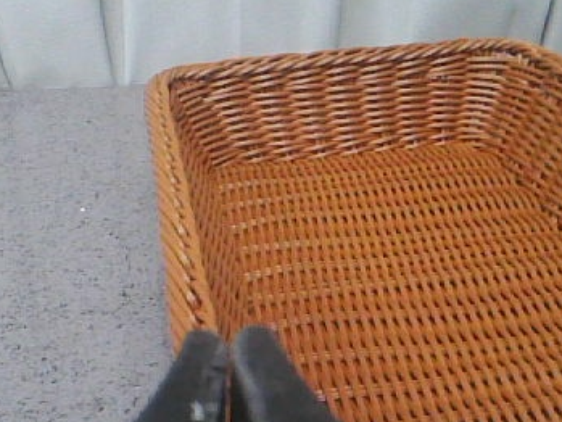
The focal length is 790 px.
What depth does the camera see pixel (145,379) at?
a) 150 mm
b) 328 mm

b

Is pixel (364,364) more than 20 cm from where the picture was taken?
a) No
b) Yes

b

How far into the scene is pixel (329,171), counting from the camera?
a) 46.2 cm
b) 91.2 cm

a

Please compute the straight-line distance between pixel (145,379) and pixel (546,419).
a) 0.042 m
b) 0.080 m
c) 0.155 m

c

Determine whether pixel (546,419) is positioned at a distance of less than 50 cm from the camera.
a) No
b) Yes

b

